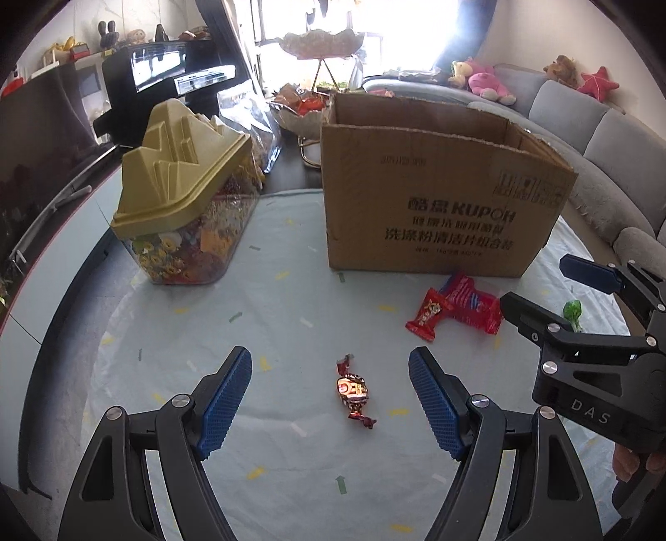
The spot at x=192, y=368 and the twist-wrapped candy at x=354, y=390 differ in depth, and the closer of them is the twist-wrapped candy at x=354, y=390.
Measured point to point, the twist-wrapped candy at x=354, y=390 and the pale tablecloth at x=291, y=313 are 9.7cm apart.
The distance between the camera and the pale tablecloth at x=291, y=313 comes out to 23.5cm.
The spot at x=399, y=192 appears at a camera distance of 18.3cm.
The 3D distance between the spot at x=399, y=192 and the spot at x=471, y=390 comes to 17.1cm.
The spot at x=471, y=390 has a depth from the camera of 17.4cm.
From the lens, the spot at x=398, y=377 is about 19.0cm away.
